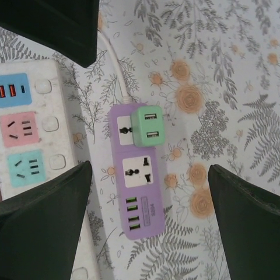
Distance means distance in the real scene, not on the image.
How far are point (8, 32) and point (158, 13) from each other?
0.193m

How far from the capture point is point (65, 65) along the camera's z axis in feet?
0.951

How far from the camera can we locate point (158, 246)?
0.301 meters

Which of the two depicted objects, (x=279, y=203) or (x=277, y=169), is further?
(x=277, y=169)

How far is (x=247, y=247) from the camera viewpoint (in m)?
0.086

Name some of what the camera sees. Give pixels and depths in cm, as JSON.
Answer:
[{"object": "plug", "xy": [147, 128], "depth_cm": 22.8}, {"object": "purple strip", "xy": [136, 192], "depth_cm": 26.8}]

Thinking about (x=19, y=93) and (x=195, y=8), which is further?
(x=195, y=8)

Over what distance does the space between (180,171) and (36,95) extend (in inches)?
7.87

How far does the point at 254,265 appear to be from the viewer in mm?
80

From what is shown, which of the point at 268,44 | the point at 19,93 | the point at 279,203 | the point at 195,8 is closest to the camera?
the point at 279,203

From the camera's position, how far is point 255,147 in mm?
339

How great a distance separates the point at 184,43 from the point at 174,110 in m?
0.100

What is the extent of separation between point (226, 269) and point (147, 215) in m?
0.157

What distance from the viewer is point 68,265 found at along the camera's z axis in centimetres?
11.1

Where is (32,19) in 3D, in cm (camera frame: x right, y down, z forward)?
(-6.0, -6.8, 13.2)

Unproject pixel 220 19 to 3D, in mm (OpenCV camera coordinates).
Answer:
(122, -184, 338)

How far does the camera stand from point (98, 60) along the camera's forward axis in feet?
0.979

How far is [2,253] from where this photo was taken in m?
0.065
